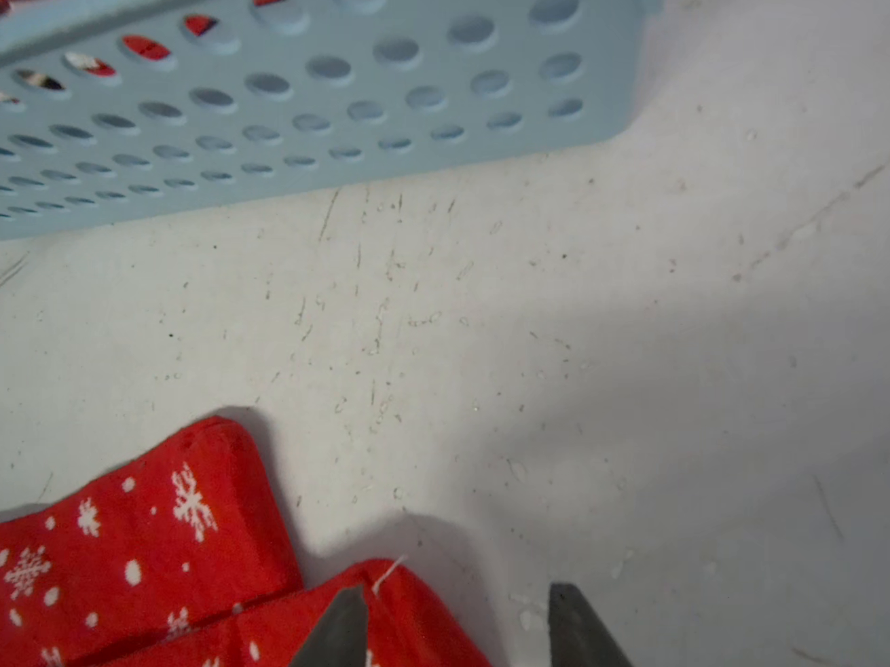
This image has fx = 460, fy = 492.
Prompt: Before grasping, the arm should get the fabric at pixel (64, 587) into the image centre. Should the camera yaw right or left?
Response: left

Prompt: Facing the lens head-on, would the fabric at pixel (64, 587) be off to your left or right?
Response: right

